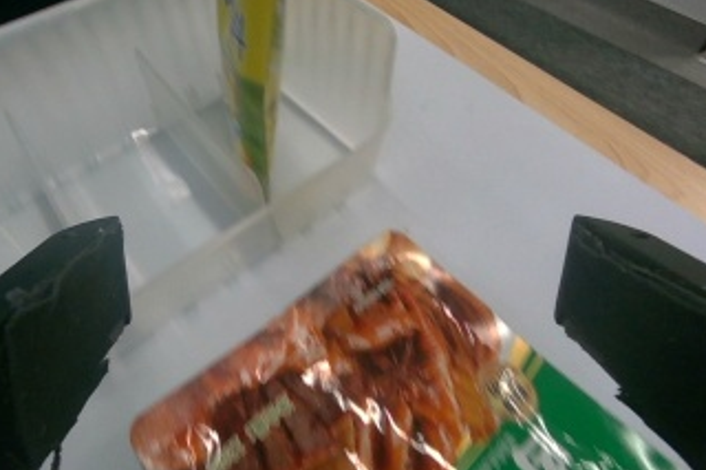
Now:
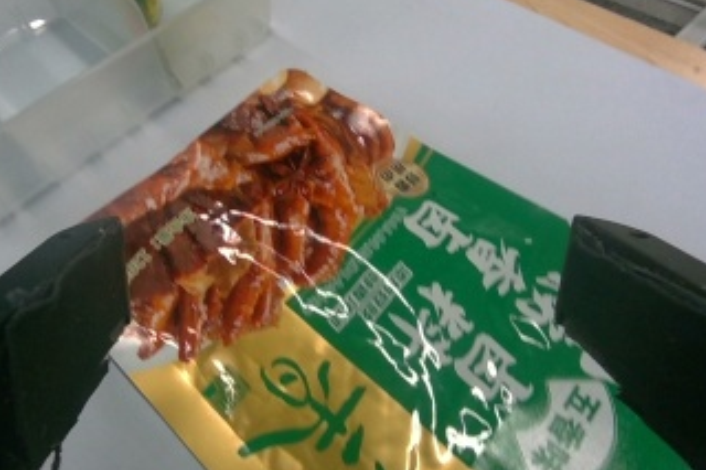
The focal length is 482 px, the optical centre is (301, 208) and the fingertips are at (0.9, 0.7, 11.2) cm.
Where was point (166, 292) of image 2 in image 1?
out of view
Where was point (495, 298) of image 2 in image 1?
out of view
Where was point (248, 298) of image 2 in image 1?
out of view
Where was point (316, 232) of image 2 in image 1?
[419, 446]
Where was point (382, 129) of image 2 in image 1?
[488, 323]
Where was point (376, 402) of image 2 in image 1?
out of view
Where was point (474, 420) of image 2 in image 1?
out of view
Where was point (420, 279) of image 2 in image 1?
out of view
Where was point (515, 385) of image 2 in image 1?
out of view
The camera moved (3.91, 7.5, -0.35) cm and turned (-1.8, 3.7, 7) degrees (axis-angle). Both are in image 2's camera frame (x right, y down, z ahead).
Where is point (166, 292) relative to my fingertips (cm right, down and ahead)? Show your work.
Same point in image 1: out of view, so can't triangulate
Estimated depth ≈ 19.4 cm
Right of the camera = (x − centre x) × depth ÷ focal length = (166 − 301) × 19.4 ÷ 482 = -5.4 cm
Down from the camera = (y − centre y) × depth ÷ focal length = (292 − 208) × 19.4 ÷ 482 = 3.4 cm
Offset = (right, down, depth) − fingertips = (-5.4, 3.4, 19.4) − (0.9, 0.7, 11.2) = (-6.3, 2.7, 8.2) cm
Between the fingers? no
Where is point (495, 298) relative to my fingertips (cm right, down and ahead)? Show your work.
Same point in image 1: out of view, so can't triangulate
Estimated depth ≈ 17.9 cm
Right of the camera = (x − centre x) × depth ÷ focal length = (495 − 301) × 17.9 ÷ 482 = 7.2 cm
Down from the camera = (y − centre y) × depth ÷ focal length = (298 − 208) × 17.9 ÷ 482 = 3.3 cm
Offset = (right, down, depth) − fingertips = (7.2, 3.3, 17.9) − (0.9, 0.7, 11.2) = (6.3, 2.6, 6.7) cm
Between the fingers? no
